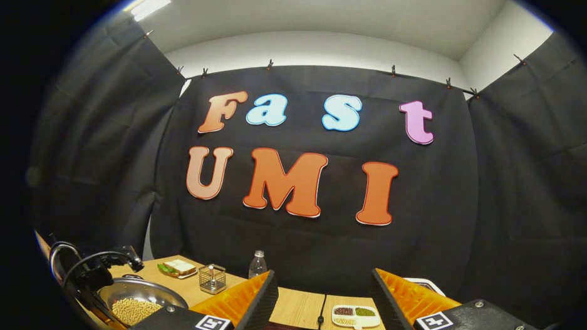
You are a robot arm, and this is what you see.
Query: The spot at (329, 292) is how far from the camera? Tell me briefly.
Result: The spot at (329, 292) is at a depth of 63.8cm.
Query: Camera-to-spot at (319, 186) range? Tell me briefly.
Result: The camera is separated from the spot at (319, 186) by 75.0cm.
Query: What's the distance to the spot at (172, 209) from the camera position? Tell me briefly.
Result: The spot at (172, 209) sits 92.3cm from the camera.
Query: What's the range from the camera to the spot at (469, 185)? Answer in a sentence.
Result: The distance from the camera to the spot at (469, 185) is 63.7cm.
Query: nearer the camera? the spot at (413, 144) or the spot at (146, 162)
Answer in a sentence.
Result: In the depth comparison of the spot at (413, 144) and the spot at (146, 162), the closer one is the spot at (413, 144).
